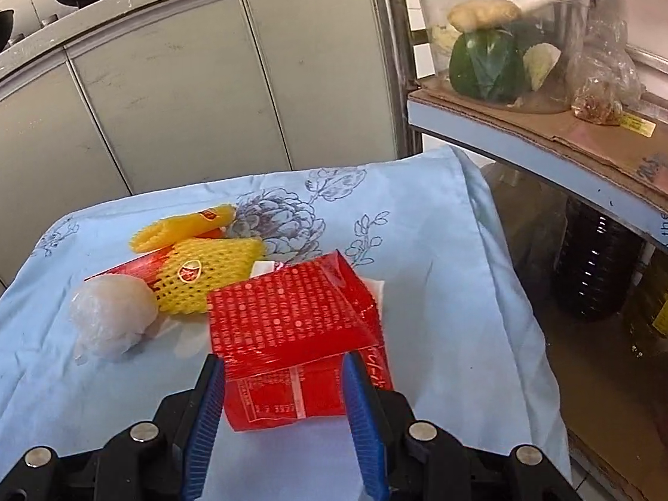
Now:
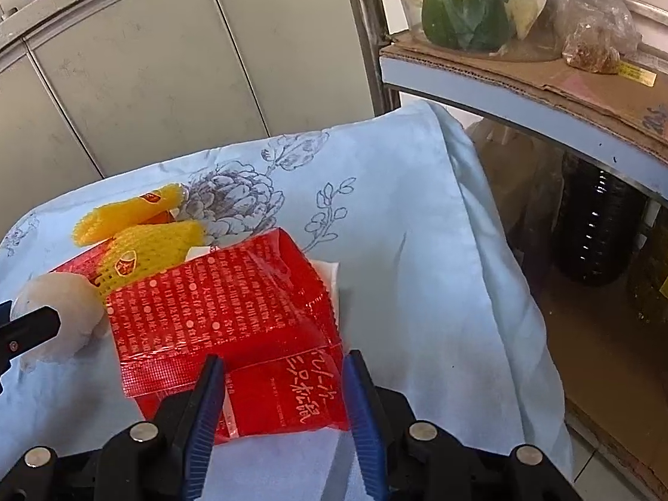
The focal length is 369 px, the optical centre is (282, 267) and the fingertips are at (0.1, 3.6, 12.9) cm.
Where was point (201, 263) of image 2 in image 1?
[287, 272]
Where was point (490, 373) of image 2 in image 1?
[500, 380]
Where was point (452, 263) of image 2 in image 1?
[471, 287]
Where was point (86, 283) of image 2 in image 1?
[145, 286]
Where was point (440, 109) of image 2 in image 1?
[461, 154]
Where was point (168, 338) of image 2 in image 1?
[258, 333]
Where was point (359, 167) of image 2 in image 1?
[392, 202]
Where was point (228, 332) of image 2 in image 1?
[308, 329]
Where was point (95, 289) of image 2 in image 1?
[152, 293]
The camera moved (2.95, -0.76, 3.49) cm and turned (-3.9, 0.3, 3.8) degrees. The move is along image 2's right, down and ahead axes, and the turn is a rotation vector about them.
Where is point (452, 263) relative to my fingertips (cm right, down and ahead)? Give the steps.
In image 1: (471, 287)
Lens distortion: too large to triangulate
Estimated depth ≈ 17.3 cm
Right of the camera ≈ 8.6 cm
Down from the camera ≈ -0.2 cm
Offset = (right, down, depth) - fingertips = (8.6, -0.2, 17.3) - (0.1, 3.6, 12.9) = (8.5, -3.8, 4.4) cm
Between the fingers? no
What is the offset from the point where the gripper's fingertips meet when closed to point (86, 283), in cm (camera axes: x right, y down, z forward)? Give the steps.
In image 1: (145, 286)
Lens distortion: too large to triangulate
Estimated depth ≈ 21.8 cm
Right of the camera ≈ -12.8 cm
Down from the camera ≈ 1.0 cm
Offset = (right, down, depth) - fingertips = (-12.8, 1.0, 21.8) - (0.1, 3.6, 12.9) = (-12.9, -2.6, 8.9) cm
Between the fingers? no
